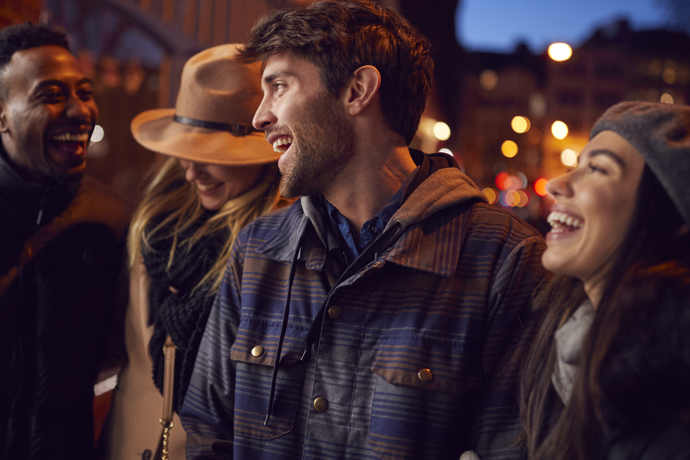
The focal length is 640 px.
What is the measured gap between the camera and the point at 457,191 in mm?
2049

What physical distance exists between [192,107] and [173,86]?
3450mm

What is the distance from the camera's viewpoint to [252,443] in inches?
78.9

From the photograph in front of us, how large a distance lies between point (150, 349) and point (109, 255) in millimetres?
488

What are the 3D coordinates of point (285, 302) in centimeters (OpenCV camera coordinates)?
(-19, 23, 206)

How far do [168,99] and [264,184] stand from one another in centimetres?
366

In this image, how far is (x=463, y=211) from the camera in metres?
2.04

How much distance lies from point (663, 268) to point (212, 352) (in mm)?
1436

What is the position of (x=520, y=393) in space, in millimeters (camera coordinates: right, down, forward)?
(469, 437, 1769)

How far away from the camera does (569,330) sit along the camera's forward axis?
1590 mm

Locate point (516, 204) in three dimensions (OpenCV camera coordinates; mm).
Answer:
(15612, -2333, 59742)

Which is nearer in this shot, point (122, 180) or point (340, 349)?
point (340, 349)

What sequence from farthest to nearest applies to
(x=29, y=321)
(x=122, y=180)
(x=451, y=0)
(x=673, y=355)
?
(x=451, y=0) > (x=122, y=180) > (x=29, y=321) > (x=673, y=355)

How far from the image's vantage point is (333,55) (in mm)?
2101

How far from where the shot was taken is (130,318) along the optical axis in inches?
111

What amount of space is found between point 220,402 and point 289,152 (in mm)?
879

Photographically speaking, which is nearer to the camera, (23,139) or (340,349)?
(340,349)

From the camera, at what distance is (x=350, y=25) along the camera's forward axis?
2145mm

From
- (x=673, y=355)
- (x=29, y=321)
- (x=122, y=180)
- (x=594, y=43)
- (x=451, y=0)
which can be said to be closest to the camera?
(x=673, y=355)

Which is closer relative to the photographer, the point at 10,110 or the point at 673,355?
the point at 673,355

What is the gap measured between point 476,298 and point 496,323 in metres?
0.09

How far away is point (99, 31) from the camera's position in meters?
5.41

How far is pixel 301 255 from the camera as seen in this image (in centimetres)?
209
